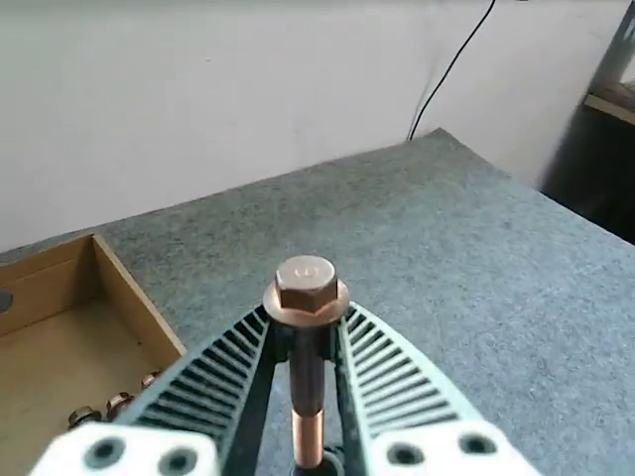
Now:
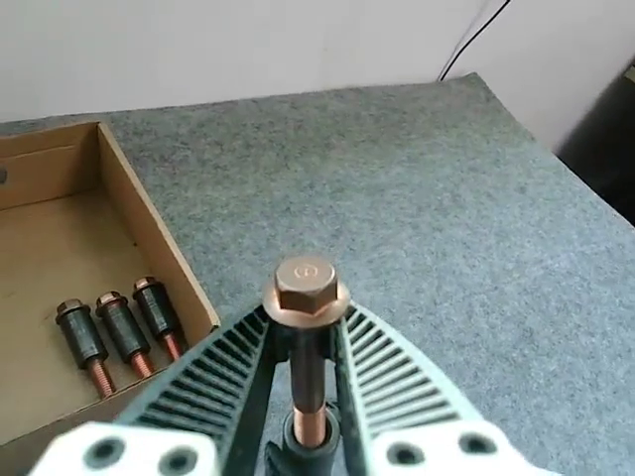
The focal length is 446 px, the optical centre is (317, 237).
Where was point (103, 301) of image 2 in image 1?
[113, 404]
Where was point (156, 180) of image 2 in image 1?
[154, 279]
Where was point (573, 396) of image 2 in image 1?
[603, 421]
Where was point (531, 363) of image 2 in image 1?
[551, 394]
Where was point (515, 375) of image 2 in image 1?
[537, 410]
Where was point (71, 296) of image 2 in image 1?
[82, 403]
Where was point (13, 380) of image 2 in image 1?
out of view
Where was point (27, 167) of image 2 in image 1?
[30, 287]
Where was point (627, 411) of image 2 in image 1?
out of view
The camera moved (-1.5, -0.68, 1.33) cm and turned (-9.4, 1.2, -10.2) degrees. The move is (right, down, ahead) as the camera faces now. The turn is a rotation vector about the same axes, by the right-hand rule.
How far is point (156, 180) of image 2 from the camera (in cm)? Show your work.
Match in image 1: (154, 279)
Lens distortion: small
Without the rotation = (154, 279) rotated by (9.4, -1.2, 10.2) degrees = (144, 175)
Shift in x = 144 − 156 = -12 px
Pixels from centre = 144 − 317 = -173 px
Depth = (focal length × move right − pixels from centre × move ahead) / shift = (446 × (-1.5) − (-173) × 1.33) / (-12) = (-669 − (-230.09)) / (-12) = -438.91 / (-12) = 36.6 cm
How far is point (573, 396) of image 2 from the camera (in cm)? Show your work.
Match in image 1: (603, 421)
Lens distortion: small
Without the rotation = (603, 421) rotated by (9.4, -1.2, 10.2) degrees = (546, 381)
Shift in x = 546 − 573 = -27 px
Pixels from centre = 546 − 317 = 229 px
Depth = (focal length × move right − pixels from centre × move ahead) / shift = (446 × (-1.5) − 229 × 1.33) / (-27) = (-669 − 304.57) / (-27) = -973.57 / (-27) = 36.1 cm
